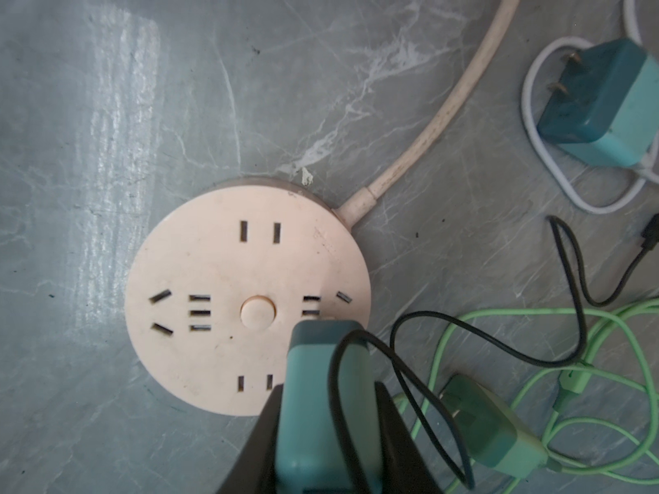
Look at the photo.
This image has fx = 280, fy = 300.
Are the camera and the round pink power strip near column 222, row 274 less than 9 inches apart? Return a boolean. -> true
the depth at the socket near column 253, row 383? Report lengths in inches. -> 5.0 inches.
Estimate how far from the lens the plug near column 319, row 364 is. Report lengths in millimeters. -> Depth: 81 millimeters.
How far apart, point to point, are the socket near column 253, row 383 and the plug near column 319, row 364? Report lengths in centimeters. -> Close to 6.1 centimeters.
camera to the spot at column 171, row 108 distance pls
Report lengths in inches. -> Roughly 4.6 inches from the viewpoint.
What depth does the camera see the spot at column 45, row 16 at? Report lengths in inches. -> It's 4.0 inches away.
